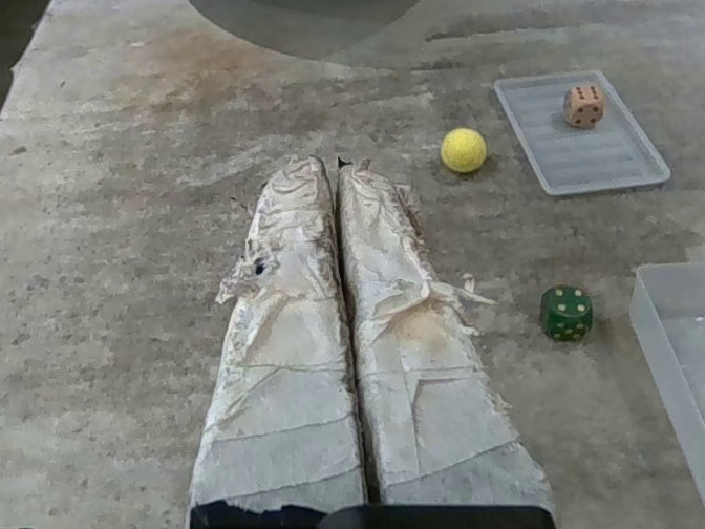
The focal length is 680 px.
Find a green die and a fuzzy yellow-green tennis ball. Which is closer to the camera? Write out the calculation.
Green die: pixel (567, 303), depth ~ 79.0 cm
Fuzzy yellow-green tennis ball: pixel (464, 144), depth ~ 98.8 cm
Comparison: 79.0 < 98.8
Answer: green die
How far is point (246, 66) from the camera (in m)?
1.260
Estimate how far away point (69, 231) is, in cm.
103.6
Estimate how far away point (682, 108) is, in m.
1.038
